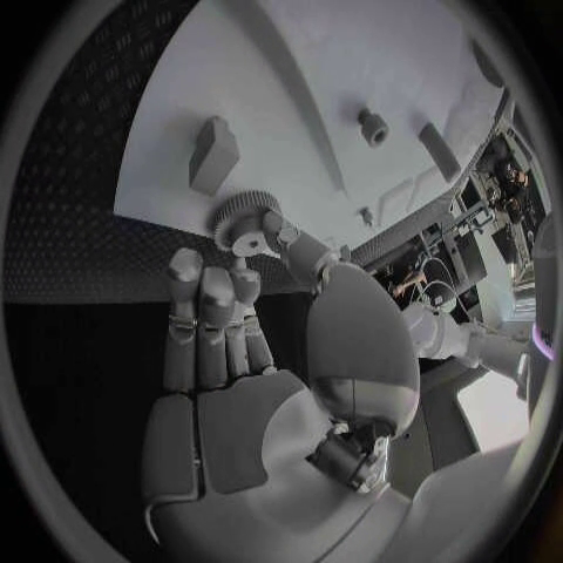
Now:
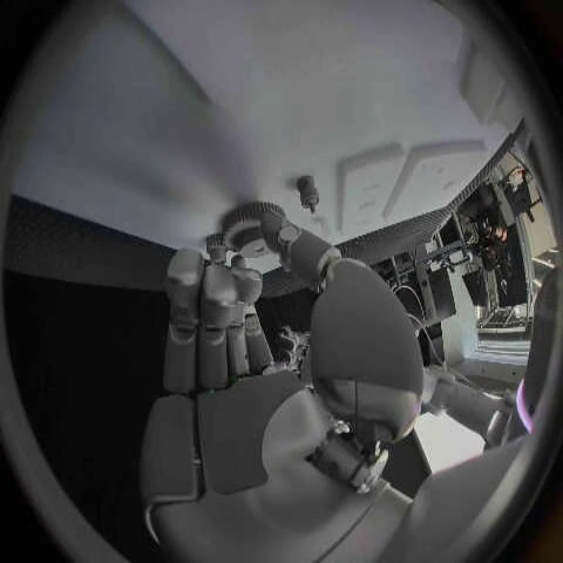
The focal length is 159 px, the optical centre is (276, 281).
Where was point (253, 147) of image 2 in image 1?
[345, 202]
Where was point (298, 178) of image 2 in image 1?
[360, 209]
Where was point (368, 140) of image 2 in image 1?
[394, 184]
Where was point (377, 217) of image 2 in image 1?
[401, 213]
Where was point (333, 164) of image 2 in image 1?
[377, 198]
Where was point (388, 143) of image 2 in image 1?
[404, 180]
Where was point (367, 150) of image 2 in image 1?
[393, 187]
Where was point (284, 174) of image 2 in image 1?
[354, 209]
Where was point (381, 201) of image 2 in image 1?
[403, 204]
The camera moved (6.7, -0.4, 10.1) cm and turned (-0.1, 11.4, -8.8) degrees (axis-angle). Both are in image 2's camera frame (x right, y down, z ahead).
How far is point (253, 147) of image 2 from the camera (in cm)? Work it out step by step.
In image 1: (345, 202)
Lens distortion: too large to triangulate
Depth by eye: about 7.3 cm
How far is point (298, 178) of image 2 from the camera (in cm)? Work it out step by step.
In image 1: (360, 209)
Lens distortion: too large to triangulate
Depth by eye: about 10.3 cm
